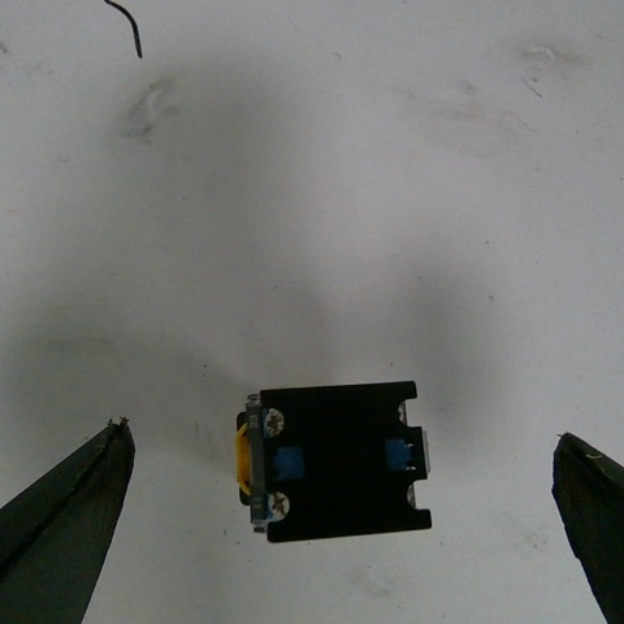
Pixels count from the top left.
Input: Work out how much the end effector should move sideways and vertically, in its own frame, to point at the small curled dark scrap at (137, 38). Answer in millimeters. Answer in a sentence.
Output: To center the small curled dark scrap at (137, 38) on the tool axis, the gripper moves 70 millimeters left and 64 millimeters up.
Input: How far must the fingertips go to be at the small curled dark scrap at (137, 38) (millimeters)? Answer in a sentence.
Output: The small curled dark scrap at (137, 38) is located 184 millimeters from the end effector's fingertips.
